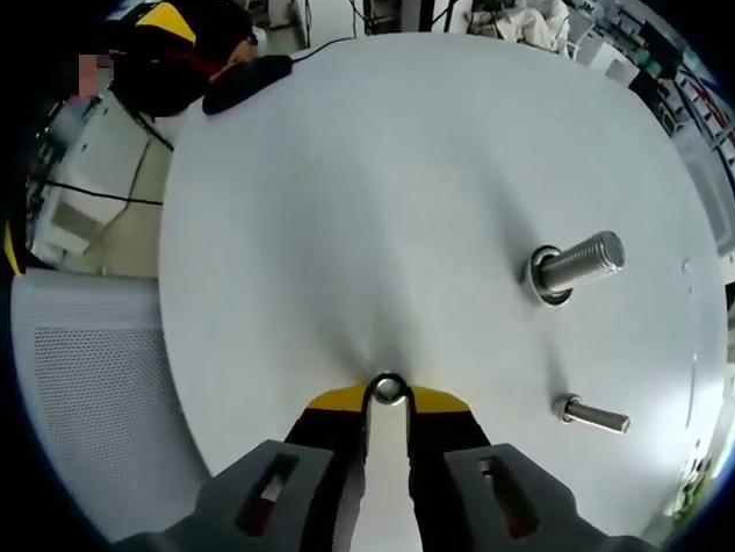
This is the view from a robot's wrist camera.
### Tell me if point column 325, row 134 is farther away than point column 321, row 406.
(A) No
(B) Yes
B

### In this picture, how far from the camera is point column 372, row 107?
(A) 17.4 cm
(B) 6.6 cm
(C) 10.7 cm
A

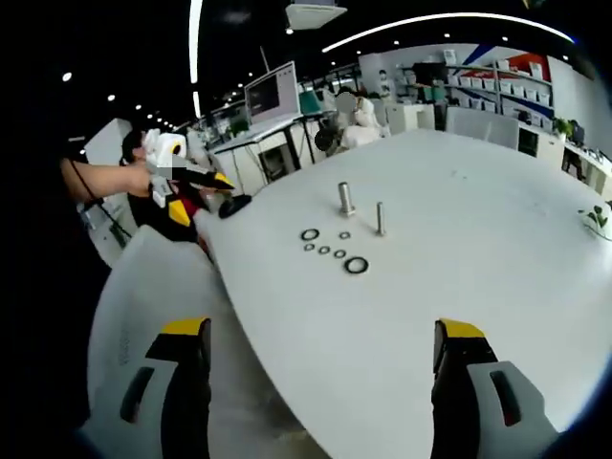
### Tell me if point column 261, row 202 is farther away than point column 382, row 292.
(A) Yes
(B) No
A

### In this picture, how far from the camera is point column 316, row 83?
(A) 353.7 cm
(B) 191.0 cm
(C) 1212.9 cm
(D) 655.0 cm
A

